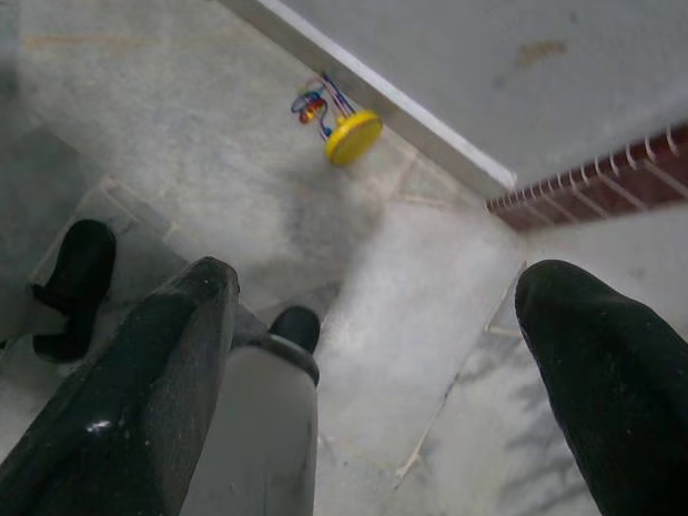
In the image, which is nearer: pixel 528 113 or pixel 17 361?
pixel 528 113

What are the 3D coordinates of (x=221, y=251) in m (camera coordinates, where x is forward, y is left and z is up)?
(0.619, 0.169, 0.009)

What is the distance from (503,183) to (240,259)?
35.5cm

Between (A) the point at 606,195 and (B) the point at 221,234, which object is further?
(B) the point at 221,234

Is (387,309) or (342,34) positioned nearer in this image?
(342,34)

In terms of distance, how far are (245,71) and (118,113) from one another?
18.5cm

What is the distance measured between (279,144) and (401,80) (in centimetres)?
19.6

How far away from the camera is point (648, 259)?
63.7 centimetres

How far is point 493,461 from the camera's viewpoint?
2.074 ft

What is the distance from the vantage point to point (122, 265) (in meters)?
0.615

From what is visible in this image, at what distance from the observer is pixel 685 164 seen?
0.295 metres

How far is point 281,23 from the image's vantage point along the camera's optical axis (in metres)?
0.553

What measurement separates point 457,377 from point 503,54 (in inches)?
16.76

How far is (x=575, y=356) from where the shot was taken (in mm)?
78

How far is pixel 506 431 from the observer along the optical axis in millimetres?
633

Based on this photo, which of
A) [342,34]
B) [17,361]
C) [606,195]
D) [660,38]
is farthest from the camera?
[17,361]

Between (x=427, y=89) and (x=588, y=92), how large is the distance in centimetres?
18.7

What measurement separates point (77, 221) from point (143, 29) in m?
0.281

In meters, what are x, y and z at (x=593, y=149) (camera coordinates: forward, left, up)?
(0.387, -0.213, 0.093)

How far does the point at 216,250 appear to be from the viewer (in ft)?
2.029

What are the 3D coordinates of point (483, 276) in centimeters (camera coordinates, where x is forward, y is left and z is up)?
(63.0, -19.3, -2.6)

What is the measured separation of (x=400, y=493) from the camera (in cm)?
62.6

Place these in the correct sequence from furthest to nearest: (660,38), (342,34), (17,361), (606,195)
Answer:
(17,361), (342,34), (606,195), (660,38)
